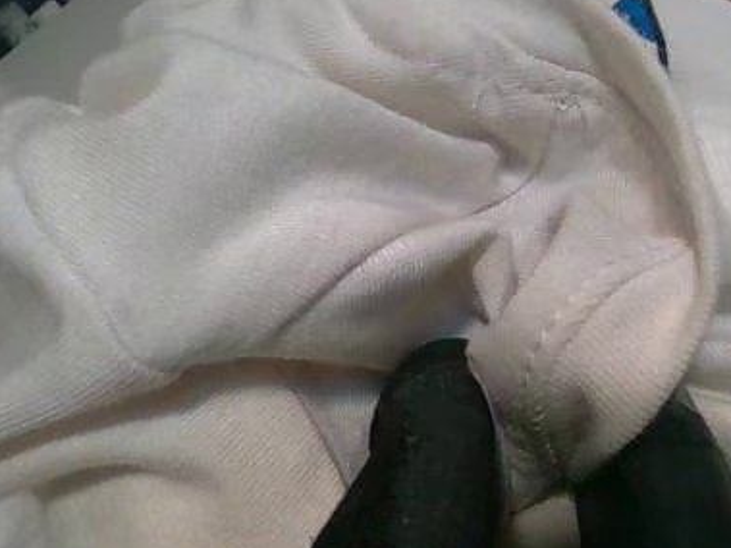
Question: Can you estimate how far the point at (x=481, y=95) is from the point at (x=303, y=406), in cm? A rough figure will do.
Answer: 4 centimeters or so.

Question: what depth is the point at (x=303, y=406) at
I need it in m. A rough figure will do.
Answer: 0.09 meters.

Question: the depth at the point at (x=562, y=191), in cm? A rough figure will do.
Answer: Approximately 9 centimeters.

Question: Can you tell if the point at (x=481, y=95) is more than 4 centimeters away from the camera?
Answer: Yes.

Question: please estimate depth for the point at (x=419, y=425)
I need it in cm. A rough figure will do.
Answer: Maybe 7 centimeters.

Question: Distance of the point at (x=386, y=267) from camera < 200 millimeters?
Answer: Yes.

